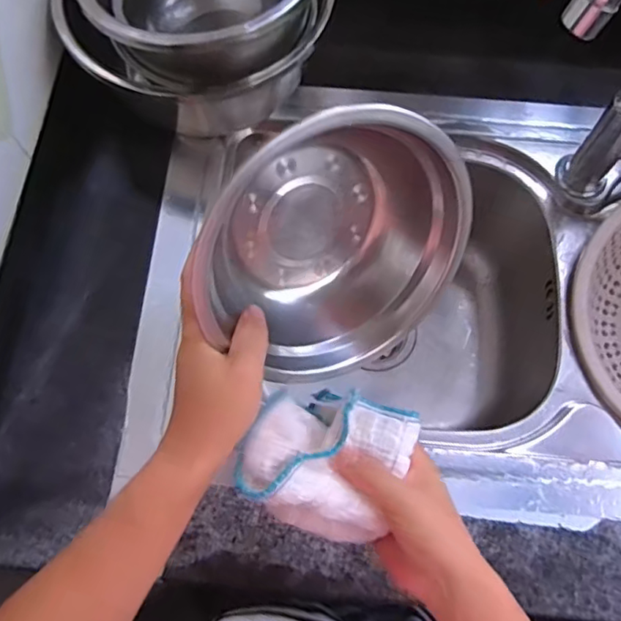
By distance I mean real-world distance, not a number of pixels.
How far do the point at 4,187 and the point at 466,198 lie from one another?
0.38m

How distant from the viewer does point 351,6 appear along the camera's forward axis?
692 millimetres

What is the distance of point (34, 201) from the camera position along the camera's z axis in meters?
0.57

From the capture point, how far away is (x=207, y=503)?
527 mm

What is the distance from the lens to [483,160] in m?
0.68

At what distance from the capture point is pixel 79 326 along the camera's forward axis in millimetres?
577

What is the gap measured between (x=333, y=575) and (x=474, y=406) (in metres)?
0.33

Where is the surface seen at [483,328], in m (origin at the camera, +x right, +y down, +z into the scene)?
(0.224, 0.023, 0.761)

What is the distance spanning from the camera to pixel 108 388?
0.55m

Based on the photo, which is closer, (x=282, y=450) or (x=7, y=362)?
(x=282, y=450)

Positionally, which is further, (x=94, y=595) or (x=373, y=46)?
(x=373, y=46)

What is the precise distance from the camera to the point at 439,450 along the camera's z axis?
54.4 centimetres

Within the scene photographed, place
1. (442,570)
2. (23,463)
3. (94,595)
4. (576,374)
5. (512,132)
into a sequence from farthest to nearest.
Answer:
(512,132)
(576,374)
(23,463)
(442,570)
(94,595)

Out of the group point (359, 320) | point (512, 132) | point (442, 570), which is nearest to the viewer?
point (442, 570)

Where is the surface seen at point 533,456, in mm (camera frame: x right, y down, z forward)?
(207, 135, 545)

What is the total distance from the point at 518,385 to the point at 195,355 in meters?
0.44

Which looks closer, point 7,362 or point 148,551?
point 148,551

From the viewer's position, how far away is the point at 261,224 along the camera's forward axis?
39.6 centimetres

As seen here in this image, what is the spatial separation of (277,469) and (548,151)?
1.585 ft

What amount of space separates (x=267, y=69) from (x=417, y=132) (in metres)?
0.28

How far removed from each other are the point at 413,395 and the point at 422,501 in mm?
376

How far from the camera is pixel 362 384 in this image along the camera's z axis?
74.8cm

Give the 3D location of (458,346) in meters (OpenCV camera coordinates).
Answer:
(0.199, 0.049, 0.788)
